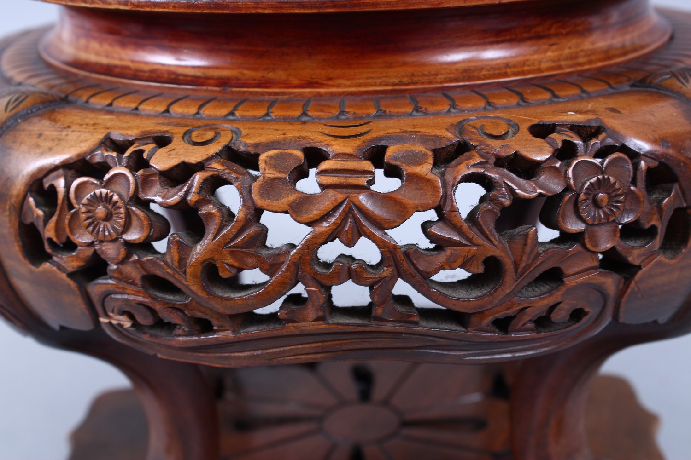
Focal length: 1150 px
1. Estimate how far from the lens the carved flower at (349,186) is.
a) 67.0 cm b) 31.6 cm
b
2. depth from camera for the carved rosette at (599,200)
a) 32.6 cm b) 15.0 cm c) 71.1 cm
a
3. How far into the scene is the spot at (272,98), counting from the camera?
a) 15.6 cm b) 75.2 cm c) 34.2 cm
c
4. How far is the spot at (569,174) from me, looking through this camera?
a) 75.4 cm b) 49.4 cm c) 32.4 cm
c
